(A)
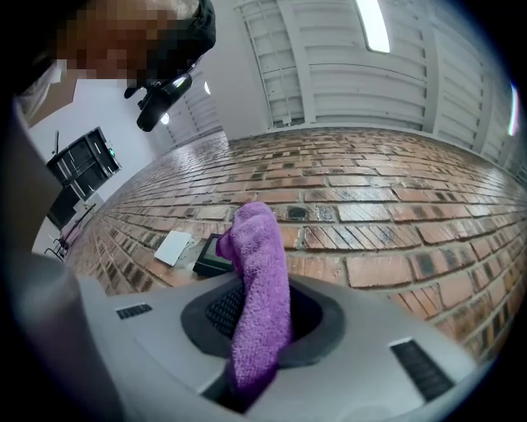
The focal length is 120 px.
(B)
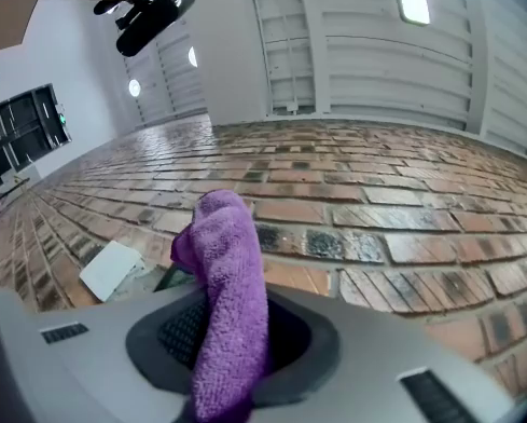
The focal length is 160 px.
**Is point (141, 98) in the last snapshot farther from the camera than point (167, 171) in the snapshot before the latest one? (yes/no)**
yes

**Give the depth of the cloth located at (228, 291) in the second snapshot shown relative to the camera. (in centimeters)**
8.1

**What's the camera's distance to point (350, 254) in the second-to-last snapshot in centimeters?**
17.0

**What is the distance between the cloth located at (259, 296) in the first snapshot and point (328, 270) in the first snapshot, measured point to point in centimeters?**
13.7

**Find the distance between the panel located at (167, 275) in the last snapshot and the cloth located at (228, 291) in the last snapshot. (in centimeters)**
12.7

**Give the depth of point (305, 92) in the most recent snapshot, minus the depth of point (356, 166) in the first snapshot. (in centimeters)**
73.1

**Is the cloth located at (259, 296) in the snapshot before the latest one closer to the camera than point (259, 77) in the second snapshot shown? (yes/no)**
yes

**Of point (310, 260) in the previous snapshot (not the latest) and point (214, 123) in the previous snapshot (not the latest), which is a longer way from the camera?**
point (214, 123) in the previous snapshot (not the latest)

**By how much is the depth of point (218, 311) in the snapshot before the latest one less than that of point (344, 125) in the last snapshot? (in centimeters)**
66.1

